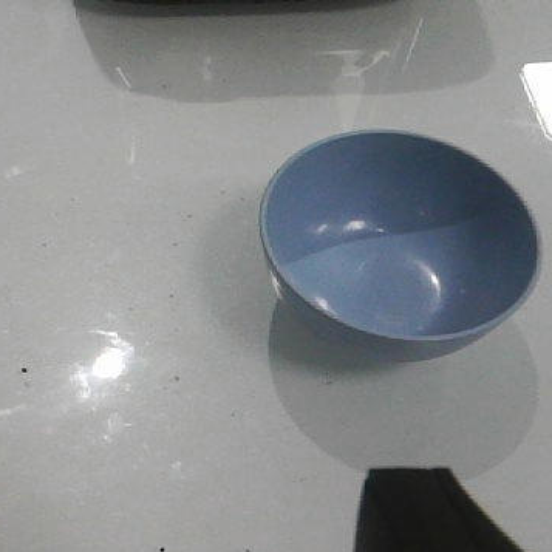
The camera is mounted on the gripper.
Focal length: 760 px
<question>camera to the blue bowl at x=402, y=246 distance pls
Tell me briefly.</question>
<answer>The blue bowl at x=402, y=246 lies at roughly 425 millimeters from the camera.</answer>
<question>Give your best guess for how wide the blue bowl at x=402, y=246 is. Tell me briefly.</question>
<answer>From the image, the width of the blue bowl at x=402, y=246 is estimated at 132 millimeters.</answer>
